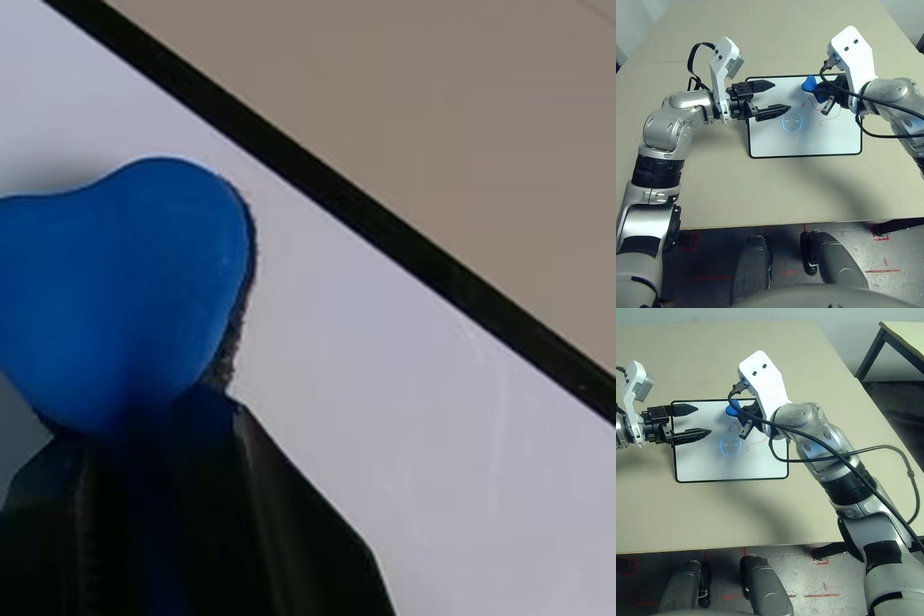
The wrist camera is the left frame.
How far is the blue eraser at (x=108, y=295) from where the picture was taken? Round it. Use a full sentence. The blue eraser at (x=108, y=295) has a depth from the camera of 13 cm.
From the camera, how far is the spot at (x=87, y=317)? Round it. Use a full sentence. Along the camera's viewing axis, the spot at (x=87, y=317) is 13 cm out.
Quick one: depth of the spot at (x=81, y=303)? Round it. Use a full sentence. The depth of the spot at (x=81, y=303) is 13 cm.
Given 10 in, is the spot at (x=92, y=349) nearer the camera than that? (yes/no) yes
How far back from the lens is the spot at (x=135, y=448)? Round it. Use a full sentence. The spot at (x=135, y=448) appears at a camera distance of 13 cm.
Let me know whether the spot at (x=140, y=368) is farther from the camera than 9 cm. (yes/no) yes
